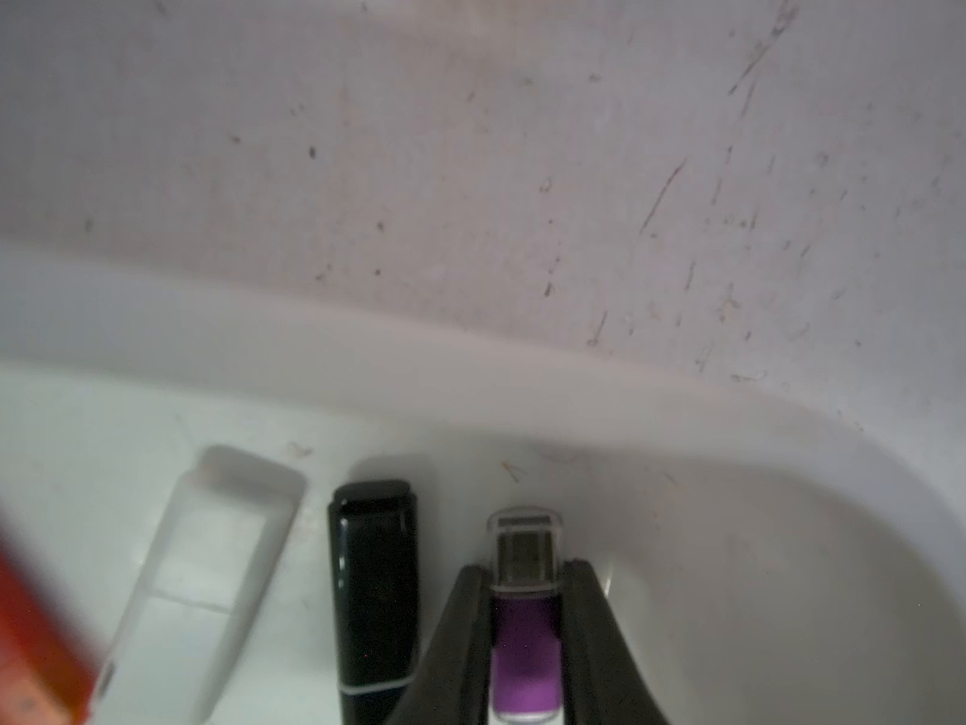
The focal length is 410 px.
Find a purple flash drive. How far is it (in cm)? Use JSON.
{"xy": [524, 652], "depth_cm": 7.9}
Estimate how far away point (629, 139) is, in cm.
9.2
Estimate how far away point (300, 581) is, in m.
0.090
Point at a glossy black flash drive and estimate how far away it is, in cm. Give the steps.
Position in the image: (375, 589)
Opposite edges: (334, 604), (419, 601)
Span in the image = √((419 − 334)² + (604 − 601)²) = 85 px
Real span ≈ 1.7 cm
Depth = focal length × real span ÷ span in the image = 410 × 1.7 ÷ 85 = 8.2 cm
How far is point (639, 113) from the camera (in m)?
0.092
